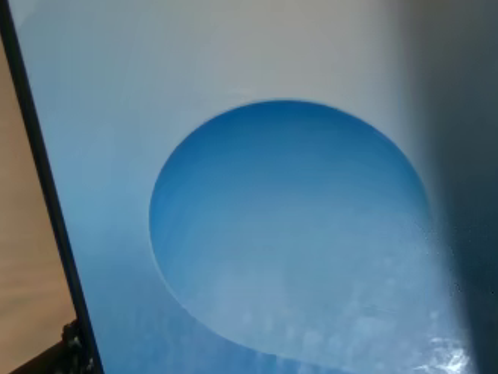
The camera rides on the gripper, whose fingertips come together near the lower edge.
Question: Camera-to-phone at column 289, row 72 range, in meters?
Answer: 0.07

Question: Gripper-to-phone at column 289, row 72 alignment offset, please. Answer in meters. Count right and up as positive.
Answer: 0.00, 0.06

